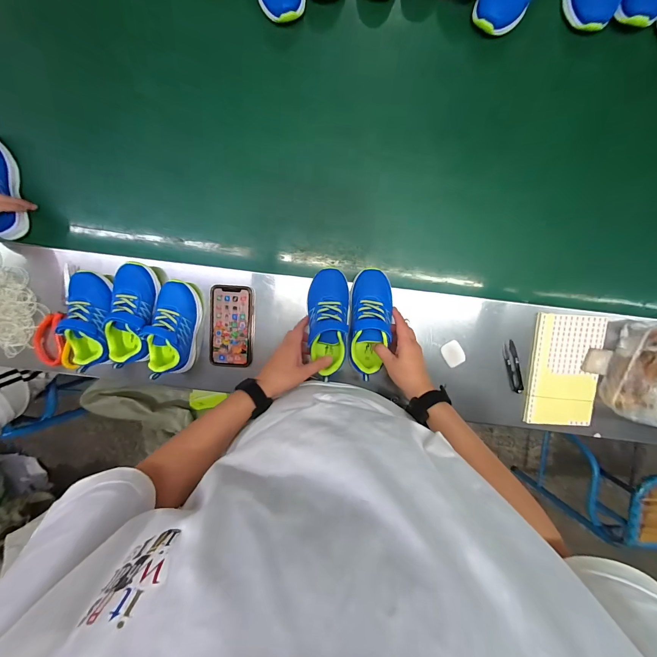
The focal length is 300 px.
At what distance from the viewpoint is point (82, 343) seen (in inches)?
21.55

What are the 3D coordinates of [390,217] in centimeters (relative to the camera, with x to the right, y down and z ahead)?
(12.0, -21.5, 58.1)

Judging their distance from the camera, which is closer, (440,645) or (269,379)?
(440,645)

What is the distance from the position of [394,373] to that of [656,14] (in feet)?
2.351

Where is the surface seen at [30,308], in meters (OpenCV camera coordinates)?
(-0.574, -0.038, 0.578)

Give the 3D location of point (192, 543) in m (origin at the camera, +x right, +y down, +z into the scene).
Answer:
(-0.082, 0.130, 0.182)

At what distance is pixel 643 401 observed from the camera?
0.549 meters

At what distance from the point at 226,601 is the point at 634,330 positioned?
72.2 centimetres

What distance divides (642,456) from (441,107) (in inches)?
69.64

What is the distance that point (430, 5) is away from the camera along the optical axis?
0.517 meters

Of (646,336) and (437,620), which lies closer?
(437,620)

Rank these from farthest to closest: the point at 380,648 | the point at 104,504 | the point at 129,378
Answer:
1. the point at 129,378
2. the point at 104,504
3. the point at 380,648

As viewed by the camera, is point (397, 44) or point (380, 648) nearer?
point (380, 648)

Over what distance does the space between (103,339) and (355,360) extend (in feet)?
1.473

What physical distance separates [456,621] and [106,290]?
0.647 meters

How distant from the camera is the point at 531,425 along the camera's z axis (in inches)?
23.17

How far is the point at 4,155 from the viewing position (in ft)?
1.836

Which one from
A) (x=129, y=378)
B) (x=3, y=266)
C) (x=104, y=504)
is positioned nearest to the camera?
(x=104, y=504)

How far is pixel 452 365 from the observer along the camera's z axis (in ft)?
1.881

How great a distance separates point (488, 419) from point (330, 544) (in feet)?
1.784

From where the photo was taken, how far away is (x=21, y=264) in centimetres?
58.6

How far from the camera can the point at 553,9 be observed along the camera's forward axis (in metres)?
0.510

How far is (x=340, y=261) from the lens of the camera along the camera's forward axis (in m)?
0.579
